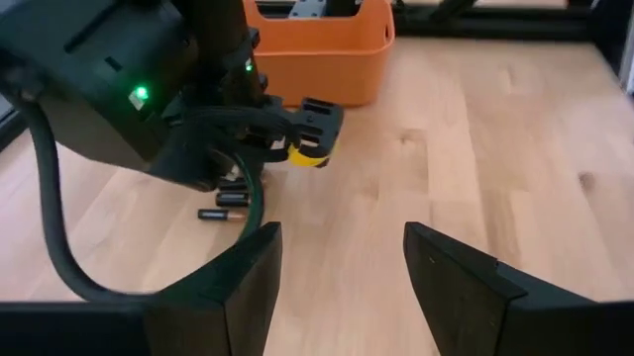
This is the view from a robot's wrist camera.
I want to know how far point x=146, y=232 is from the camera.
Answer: It's 30.4 centimeters away.
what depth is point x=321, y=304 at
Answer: I'd say 25.4 centimeters.
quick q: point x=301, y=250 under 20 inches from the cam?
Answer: Yep.
